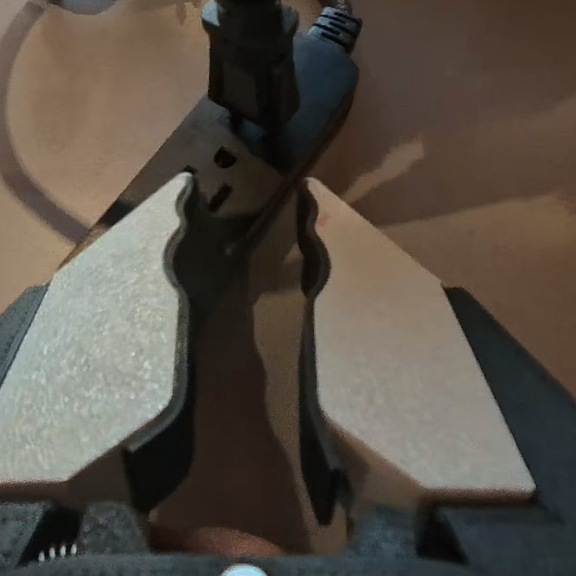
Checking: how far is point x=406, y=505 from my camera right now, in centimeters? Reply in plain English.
The camera is separated from point x=406, y=505 by 6.8 cm.
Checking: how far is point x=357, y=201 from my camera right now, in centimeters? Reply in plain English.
The camera is separated from point x=357, y=201 by 18.3 cm.
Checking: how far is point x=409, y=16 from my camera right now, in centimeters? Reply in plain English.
The camera is separated from point x=409, y=16 by 20.8 cm.
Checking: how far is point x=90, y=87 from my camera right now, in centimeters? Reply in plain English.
The camera is separated from point x=90, y=87 by 18.9 cm.
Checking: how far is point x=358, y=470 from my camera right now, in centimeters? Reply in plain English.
The camera is separated from point x=358, y=470 by 7.2 cm.
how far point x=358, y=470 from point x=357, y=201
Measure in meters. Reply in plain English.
As the crow flies, point x=358, y=470 to point x=357, y=201 is 0.124 m.
